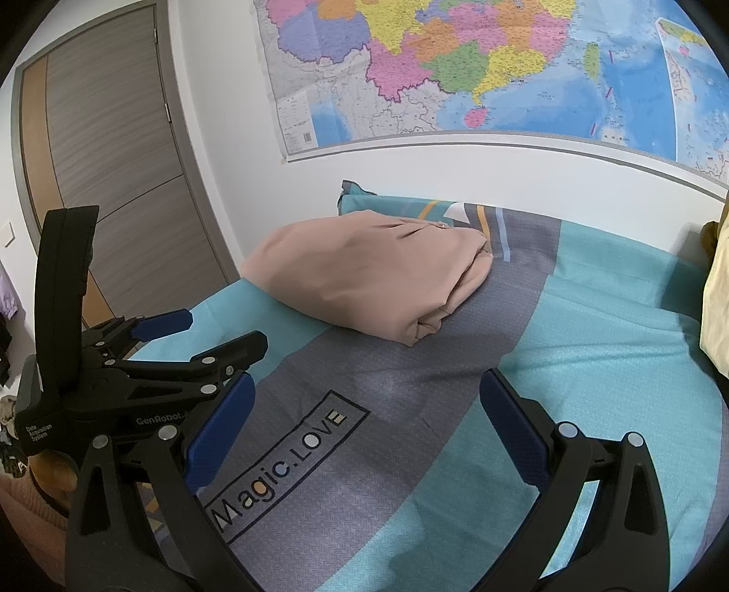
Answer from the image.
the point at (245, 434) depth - 7.7 inches
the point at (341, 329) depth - 11.1 inches
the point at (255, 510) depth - 5.5 inches
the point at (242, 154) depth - 31.9 inches
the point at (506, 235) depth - 13.6 inches
